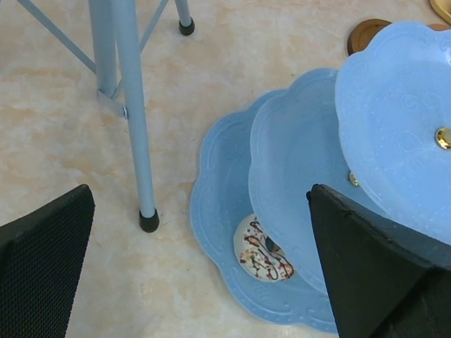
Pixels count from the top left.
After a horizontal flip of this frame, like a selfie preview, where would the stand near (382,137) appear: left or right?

left

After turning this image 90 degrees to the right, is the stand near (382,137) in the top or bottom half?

bottom

